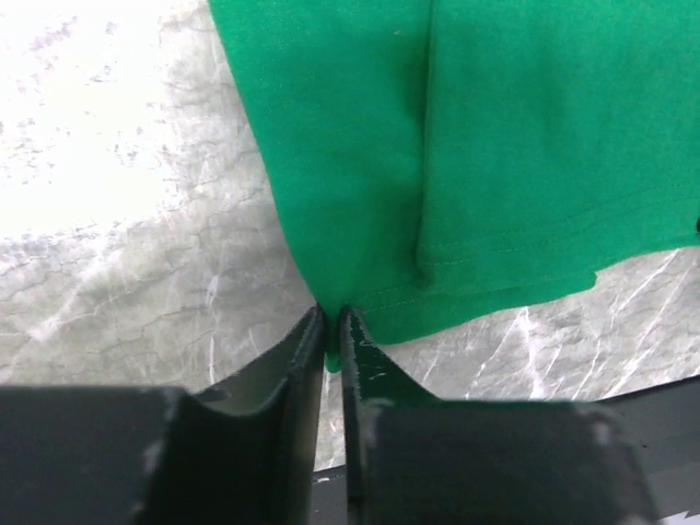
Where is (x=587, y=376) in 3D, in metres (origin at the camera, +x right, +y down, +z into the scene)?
(0.114, 0.053, 0.202)

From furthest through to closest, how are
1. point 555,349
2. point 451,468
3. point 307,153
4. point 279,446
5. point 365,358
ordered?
1. point 555,349
2. point 307,153
3. point 365,358
4. point 279,446
5. point 451,468

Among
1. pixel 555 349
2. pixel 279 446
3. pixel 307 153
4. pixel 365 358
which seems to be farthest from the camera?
pixel 555 349

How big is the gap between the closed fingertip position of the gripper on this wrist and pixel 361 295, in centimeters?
1.3

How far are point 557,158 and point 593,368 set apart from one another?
0.11 m

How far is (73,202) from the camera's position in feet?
0.39

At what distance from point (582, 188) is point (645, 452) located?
179 millimetres

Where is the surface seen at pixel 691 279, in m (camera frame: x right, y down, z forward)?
(0.154, 0.006, 0.190)

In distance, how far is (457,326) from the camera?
6.68 inches

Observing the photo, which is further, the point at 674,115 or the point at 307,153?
the point at 674,115

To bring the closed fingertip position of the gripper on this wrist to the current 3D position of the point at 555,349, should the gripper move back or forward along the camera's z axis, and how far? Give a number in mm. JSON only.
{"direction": "forward", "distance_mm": 39}

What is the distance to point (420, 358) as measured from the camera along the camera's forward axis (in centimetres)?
17.2

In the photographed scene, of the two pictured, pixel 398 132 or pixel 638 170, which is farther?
pixel 638 170

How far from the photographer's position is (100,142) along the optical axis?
0.11m

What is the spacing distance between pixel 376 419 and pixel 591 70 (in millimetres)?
144

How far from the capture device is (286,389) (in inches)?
3.09

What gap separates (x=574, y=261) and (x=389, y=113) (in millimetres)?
91

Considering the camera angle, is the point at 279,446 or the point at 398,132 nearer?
the point at 279,446

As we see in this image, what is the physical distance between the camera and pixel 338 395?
0.17 meters

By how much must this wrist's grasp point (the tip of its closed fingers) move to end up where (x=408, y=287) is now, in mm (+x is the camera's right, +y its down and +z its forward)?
(27, -10, 2)

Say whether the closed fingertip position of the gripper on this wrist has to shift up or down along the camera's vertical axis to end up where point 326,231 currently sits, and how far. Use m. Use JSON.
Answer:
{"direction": "up", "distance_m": 0.028}

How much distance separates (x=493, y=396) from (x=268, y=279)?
118 millimetres

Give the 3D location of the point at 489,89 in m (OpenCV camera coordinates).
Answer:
(0.042, -0.053, 0.128)

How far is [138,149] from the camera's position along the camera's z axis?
0.12 m

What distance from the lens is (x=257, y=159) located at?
12.4cm

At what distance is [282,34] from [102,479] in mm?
110

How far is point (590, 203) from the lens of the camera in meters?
0.15
